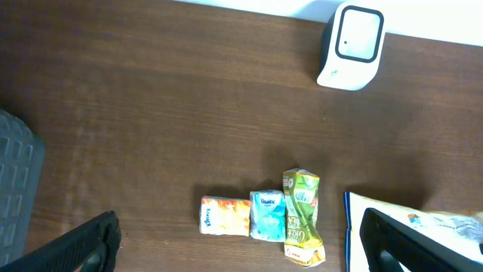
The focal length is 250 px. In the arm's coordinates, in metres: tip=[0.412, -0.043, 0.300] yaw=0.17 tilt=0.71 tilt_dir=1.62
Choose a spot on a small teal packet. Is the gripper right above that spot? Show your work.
Small teal packet: at (267, 212)
Spot straight below the gripper: (222, 205)
Error right in the picture ≈ 0.066 m
Error up in the picture ≈ -0.009 m
Picture right, in the arm's axes = (cos(yaw), sin(yaw)) = (cos(0.17), sin(0.17)) = (0.986, 0.169)
Picture up, in the arm's axes = (-sin(yaw), cos(yaw)) = (-0.169, 0.986)
Move = error right × picture right + error up × picture up = 0.066 × (0.986, 0.169) + (-0.009) × (-0.169, 0.986) = (0.067, 0.002) m
Target = tip + move = (0.412, -0.043) + (0.067, 0.002) = (0.479, -0.041) m
Length of the move = √(0.067² + 0.002²) = 0.067 m
Lined up (within 0.02 m)? 0.067 ≥ 0.02, so no
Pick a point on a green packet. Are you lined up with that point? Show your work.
Green packet: at (304, 245)
Spot straight below the gripper: (222, 205)
Error right in the picture ≈ 0.117 m
Error up in the picture ≈ -0.054 m
Picture right, in the arm's axes = (cos(yaw), sin(yaw)) = (cos(0.17), sin(0.17)) = (0.986, 0.169)
Picture up, in the arm's axes = (-sin(yaw), cos(yaw)) = (-0.169, 0.986)
Move = error right × picture right + error up × picture up = 0.117 × (0.986, 0.169) + (-0.054) × (-0.169, 0.986) = (0.124, -0.033) m
Target = tip + move = (0.412, -0.043) + (0.124, -0.033) = (0.536, -0.076) m
Length of the move = √(0.124² + (-0.033)²) = 0.128 m
Lined up (within 0.02 m)? 0.128 ≥ 0.02, so no
